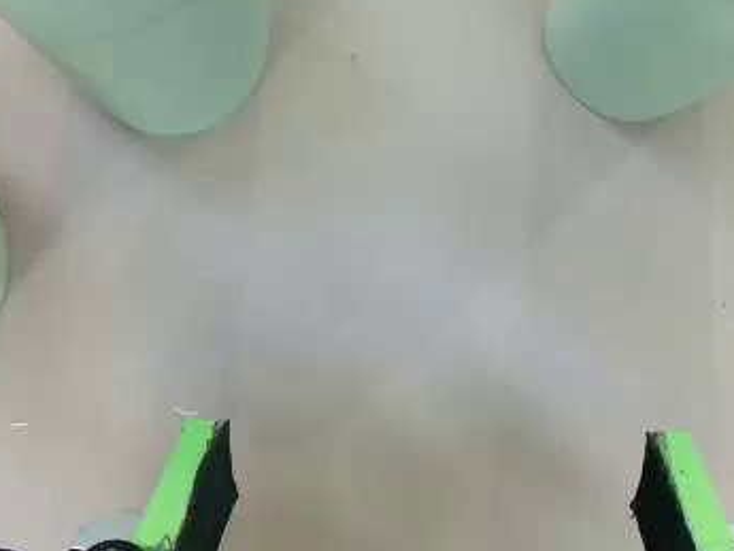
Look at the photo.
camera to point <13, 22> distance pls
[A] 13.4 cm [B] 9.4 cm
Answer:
A
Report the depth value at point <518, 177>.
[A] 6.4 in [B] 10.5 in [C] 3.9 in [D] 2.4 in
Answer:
B
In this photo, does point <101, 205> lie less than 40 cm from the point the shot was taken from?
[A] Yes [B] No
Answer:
A
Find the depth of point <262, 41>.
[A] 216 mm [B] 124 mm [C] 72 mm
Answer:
A
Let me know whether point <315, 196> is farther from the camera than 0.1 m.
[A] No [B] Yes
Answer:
B
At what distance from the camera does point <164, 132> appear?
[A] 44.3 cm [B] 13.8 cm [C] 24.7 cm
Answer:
C
